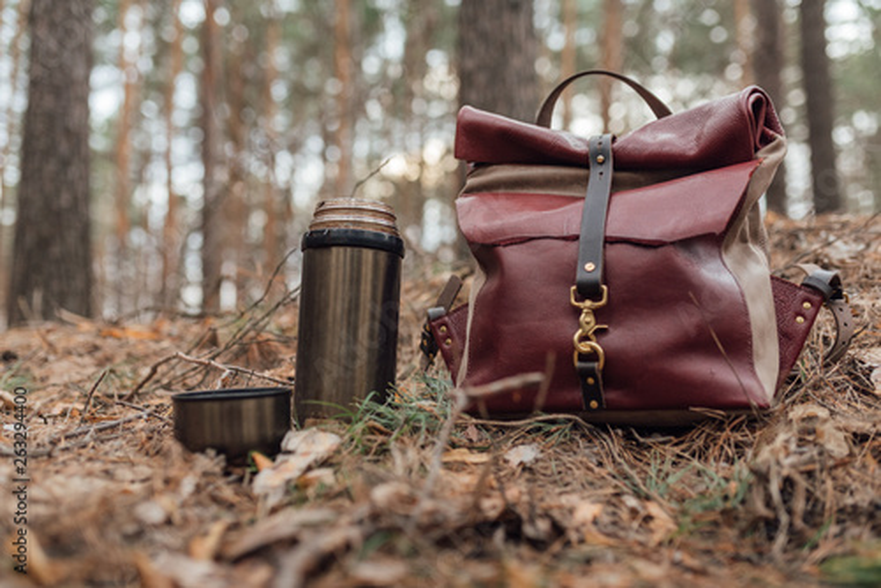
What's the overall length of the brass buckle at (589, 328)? Approx. 8.7 centimetres
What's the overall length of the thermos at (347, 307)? Approx. 23.3 centimetres
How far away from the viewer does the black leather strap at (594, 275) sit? Approx. 79.0 centimetres
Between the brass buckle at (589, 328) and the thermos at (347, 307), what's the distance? Approx. 25.5 centimetres
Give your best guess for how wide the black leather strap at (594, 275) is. Approx. 2.5 centimetres
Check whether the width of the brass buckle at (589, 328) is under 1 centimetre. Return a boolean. False
